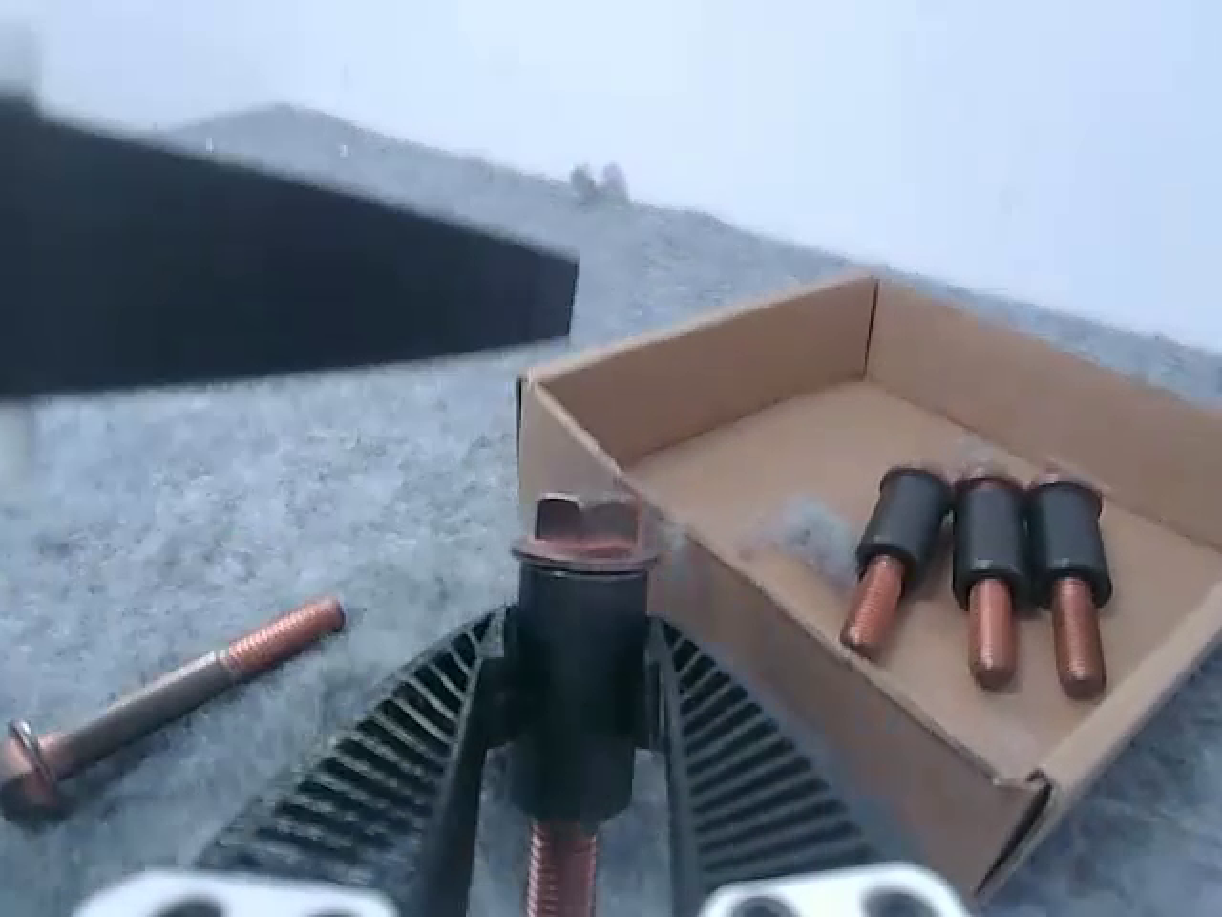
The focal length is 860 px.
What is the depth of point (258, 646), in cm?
18.7
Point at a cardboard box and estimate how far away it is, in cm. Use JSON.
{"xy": [728, 415], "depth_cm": 28.0}
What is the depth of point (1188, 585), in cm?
22.9
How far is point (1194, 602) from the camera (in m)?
0.22
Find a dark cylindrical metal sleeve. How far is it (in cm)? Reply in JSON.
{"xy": [913, 495], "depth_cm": 23.0}
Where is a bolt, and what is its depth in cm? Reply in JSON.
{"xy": [35, 763], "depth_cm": 15.3}
